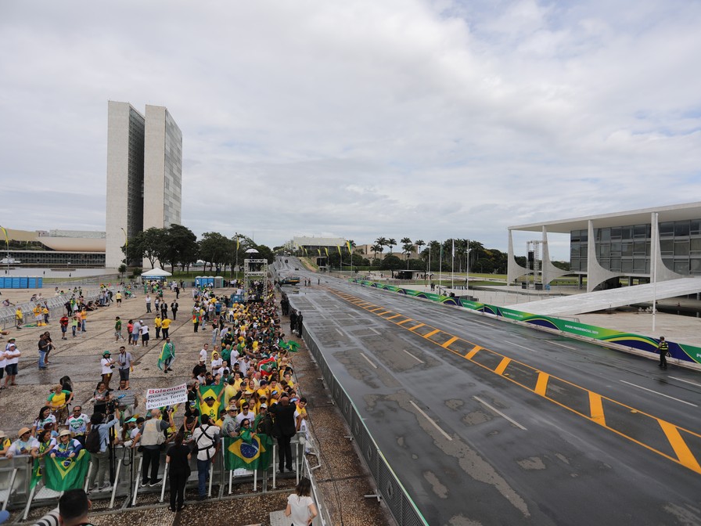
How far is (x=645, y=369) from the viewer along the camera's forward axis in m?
17.6

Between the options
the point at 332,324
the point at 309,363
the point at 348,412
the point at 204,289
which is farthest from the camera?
the point at 204,289

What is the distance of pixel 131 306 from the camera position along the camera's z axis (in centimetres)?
3820

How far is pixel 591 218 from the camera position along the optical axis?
48.5 metres

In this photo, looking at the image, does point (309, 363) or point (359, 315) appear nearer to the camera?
point (309, 363)

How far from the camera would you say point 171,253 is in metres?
79.3

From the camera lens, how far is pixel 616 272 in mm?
52644

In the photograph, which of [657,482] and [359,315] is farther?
[359,315]

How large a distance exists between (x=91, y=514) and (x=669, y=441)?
1424 cm

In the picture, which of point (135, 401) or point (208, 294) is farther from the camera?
point (208, 294)

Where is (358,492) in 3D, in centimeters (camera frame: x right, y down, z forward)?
(18, 492, 792)

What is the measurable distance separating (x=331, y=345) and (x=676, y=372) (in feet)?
57.3

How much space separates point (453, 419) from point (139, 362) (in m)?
14.2

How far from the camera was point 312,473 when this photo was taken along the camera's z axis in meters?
8.50

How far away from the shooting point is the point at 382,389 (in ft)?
48.1

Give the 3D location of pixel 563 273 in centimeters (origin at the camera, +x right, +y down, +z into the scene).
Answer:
(3498, 184, 5970)

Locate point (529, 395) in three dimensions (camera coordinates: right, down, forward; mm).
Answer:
(6795, 5058, 13863)

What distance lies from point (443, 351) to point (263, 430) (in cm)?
1466

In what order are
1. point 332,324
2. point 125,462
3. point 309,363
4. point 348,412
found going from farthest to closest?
point 332,324
point 309,363
point 348,412
point 125,462

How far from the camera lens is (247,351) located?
1548cm

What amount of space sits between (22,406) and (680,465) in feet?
62.6

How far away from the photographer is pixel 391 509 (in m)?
7.06

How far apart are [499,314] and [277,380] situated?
27.5m
